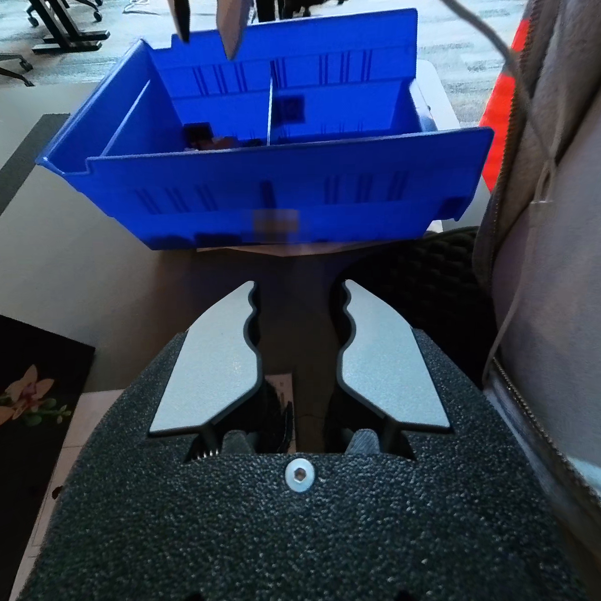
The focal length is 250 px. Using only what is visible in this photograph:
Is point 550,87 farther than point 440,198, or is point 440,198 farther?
point 440,198

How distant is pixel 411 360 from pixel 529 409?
108mm

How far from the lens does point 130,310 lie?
0.235 m

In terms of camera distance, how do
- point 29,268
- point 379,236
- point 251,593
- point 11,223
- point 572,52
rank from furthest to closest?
point 11,223
point 29,268
point 379,236
point 572,52
point 251,593

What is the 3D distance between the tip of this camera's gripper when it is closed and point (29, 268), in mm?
310

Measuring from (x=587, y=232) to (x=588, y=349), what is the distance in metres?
0.047

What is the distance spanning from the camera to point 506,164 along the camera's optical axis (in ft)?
0.463

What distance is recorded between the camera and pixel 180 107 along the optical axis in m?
0.306

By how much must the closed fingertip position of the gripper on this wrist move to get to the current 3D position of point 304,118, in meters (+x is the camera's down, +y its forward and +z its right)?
(-0.218, 0.170, 0.005)

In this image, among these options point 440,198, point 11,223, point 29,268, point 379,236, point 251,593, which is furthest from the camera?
point 11,223

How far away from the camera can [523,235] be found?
5.42 inches

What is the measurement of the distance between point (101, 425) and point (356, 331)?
7.8cm

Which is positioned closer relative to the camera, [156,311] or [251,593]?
[251,593]

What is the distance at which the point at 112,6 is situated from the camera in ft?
8.014

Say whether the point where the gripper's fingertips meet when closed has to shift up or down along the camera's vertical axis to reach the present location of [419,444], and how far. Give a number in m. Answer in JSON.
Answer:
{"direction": "down", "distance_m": 0.042}

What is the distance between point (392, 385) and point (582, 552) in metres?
0.197

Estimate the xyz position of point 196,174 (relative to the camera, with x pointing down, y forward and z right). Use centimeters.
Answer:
(-8.3, 16.7, -6.9)

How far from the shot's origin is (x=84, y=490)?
0.169 feet

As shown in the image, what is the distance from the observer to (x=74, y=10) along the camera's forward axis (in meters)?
2.390

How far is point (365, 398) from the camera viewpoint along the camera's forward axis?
0.224 feet

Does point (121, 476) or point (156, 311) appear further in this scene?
point (156, 311)

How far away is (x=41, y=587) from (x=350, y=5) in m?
3.242

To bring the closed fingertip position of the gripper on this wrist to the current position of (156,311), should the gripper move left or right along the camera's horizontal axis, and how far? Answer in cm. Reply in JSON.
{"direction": "left", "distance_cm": 13.3}

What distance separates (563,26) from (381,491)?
0.178m

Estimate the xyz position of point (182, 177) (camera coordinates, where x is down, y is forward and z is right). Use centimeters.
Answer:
(-8.3, 16.9, -7.9)

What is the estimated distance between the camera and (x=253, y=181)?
173 millimetres

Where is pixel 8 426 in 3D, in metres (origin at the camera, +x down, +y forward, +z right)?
(0.076, 0.152, -0.176)
